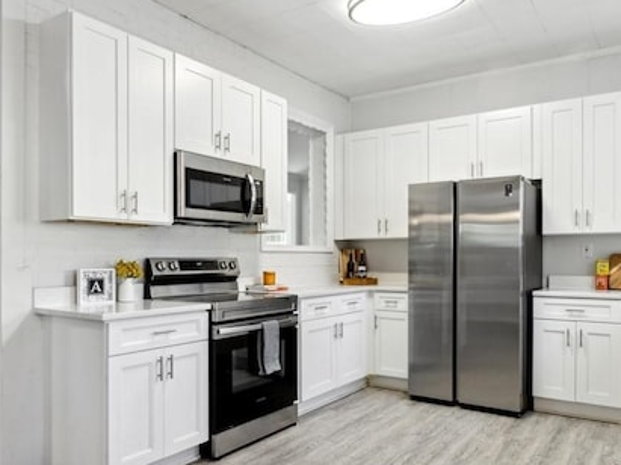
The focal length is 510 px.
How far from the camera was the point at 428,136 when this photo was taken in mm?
4524

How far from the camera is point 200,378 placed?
2.90 m

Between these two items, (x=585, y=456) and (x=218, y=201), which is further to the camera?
(x=218, y=201)

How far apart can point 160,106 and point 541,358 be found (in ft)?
10.3

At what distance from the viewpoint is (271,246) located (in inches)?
172

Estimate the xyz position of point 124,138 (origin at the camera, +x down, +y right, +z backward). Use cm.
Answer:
(-52, -102, -299)

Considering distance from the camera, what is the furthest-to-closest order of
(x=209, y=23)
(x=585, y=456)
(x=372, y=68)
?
(x=372, y=68) → (x=209, y=23) → (x=585, y=456)

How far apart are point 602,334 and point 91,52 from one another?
3.63 m

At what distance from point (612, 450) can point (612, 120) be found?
7.74ft

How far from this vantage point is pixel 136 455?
8.48ft

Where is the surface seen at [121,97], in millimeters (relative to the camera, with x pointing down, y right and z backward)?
(-744, -1030, -2988)

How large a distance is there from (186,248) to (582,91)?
11.2 ft

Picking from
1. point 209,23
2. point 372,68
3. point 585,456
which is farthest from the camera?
point 372,68

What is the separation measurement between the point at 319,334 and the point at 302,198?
1998 millimetres

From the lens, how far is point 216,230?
3904 millimetres

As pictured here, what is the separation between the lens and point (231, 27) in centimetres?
394

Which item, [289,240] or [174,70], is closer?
[174,70]

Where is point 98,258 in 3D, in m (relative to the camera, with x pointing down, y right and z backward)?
(0.16, -1.24, -3.16)

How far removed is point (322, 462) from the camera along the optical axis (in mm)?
2846

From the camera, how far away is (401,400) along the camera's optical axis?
4.04 metres

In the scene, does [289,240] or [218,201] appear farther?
[289,240]

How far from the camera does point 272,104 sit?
3956 millimetres

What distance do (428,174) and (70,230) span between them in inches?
113
